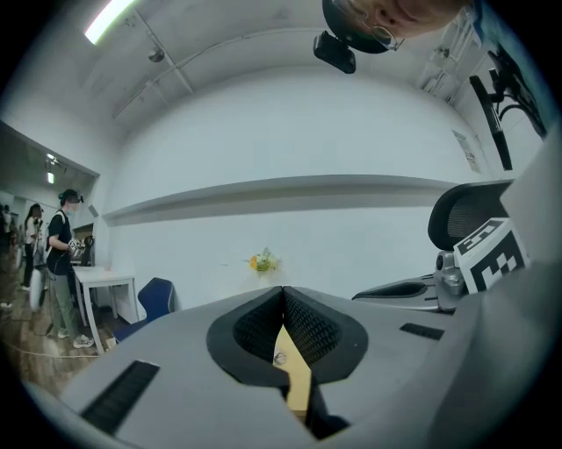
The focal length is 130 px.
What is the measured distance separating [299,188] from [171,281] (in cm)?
128.4

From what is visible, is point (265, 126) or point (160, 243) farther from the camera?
point (160, 243)

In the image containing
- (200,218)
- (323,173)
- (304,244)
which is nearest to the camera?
(323,173)

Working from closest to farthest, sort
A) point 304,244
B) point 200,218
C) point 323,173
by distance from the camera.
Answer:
1. point 323,173
2. point 304,244
3. point 200,218

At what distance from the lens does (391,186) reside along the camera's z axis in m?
0.819

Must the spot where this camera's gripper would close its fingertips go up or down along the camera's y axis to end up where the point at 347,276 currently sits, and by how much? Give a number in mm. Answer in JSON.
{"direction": "down", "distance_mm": 294}

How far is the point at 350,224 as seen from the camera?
32.20 inches

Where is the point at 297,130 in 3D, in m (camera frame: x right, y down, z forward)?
(0.113, -0.643, 0.813)

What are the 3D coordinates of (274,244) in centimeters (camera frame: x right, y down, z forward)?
(-4.3, 14.3, 84.7)

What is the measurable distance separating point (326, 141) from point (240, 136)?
0.616 meters

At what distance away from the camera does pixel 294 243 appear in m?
0.834

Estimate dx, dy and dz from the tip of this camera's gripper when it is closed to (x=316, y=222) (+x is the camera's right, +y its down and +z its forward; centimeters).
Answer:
(22.3, -5.3, 73.6)

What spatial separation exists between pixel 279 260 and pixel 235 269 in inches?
12.11

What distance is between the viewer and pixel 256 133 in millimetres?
846

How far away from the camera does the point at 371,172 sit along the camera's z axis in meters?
0.700

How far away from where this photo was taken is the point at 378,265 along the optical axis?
74.5 centimetres

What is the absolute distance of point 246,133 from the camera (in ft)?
2.816

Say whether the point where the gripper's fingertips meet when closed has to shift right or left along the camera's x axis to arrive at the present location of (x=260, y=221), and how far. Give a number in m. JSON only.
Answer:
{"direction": "left", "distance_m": 0.148}

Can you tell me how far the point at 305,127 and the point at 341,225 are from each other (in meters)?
0.728

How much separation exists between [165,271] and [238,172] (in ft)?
3.462

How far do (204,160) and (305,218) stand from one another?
0.855 meters

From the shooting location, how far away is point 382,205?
0.818 metres

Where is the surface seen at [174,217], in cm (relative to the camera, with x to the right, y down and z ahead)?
(-93.9, -4.5, 98.4)

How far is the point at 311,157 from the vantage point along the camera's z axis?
75.9 centimetres

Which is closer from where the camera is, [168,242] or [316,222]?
[316,222]

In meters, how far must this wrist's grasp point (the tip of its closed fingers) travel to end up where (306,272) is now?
0.744
